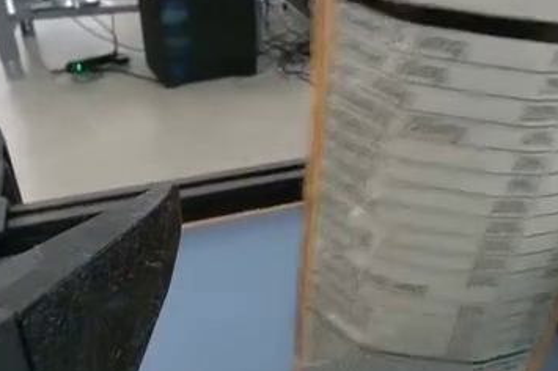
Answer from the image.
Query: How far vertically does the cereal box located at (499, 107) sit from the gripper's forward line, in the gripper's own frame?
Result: up by 3.8 cm
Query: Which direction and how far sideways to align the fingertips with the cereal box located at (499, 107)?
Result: right by 1.1 cm
